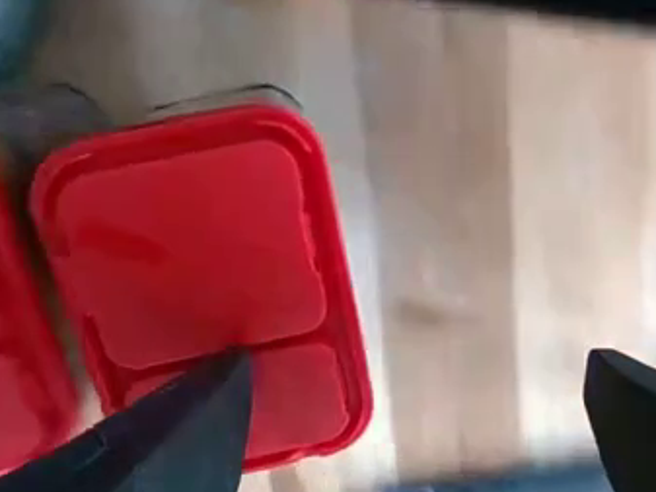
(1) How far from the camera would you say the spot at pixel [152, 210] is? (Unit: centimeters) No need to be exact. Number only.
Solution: 10
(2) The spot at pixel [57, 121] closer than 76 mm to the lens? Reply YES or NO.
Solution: NO
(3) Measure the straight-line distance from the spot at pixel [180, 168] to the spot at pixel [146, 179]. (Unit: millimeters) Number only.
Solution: 6
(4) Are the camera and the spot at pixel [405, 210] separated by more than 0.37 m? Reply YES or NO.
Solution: NO
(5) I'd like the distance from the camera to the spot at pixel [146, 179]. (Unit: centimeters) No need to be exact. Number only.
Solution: 10
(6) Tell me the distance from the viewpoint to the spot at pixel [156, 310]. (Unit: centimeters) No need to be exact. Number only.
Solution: 11
